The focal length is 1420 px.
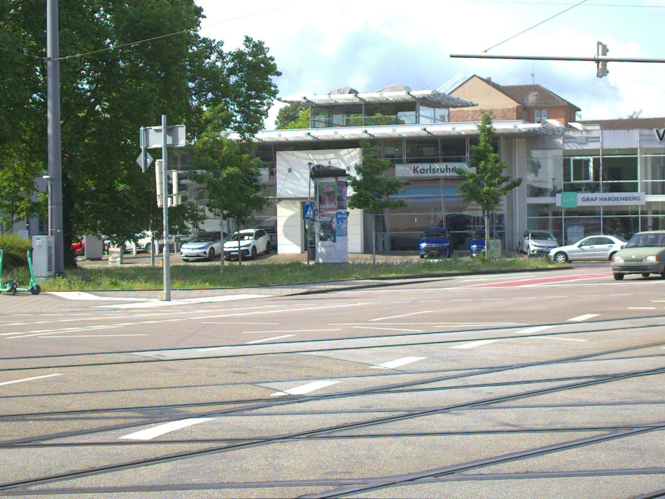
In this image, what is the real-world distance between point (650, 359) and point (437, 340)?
172 inches

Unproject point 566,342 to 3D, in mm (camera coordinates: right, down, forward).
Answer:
(3217, 1264, 19630)

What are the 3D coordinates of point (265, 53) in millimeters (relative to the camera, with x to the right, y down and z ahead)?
(-3015, -8799, 64442)

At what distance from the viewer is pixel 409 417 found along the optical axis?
11756 mm

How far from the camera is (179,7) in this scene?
2572 inches

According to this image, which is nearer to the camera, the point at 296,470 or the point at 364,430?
the point at 296,470

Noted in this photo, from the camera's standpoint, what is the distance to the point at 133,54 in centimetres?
6171

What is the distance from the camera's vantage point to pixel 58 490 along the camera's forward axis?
8.59 metres

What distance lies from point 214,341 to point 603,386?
312 inches

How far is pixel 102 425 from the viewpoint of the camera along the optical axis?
1154 cm

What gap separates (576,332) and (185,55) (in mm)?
37385

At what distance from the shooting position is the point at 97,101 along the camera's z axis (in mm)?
56835

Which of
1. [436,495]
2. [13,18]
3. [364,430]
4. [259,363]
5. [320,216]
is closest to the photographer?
[436,495]

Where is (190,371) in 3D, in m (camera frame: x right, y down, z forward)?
(-1.60, 1.36, 16.03)

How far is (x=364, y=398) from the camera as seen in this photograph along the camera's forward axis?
13.1m

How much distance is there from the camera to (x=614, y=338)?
20103 millimetres

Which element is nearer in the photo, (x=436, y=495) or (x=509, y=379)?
(x=436, y=495)

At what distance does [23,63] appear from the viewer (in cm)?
4763

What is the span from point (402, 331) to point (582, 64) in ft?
54.8

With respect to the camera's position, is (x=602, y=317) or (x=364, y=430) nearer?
(x=364, y=430)

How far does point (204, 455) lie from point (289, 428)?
4.82ft

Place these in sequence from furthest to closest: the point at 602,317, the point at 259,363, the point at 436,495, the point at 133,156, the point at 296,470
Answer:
the point at 133,156 > the point at 602,317 > the point at 259,363 > the point at 296,470 > the point at 436,495

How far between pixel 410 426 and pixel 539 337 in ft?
32.0
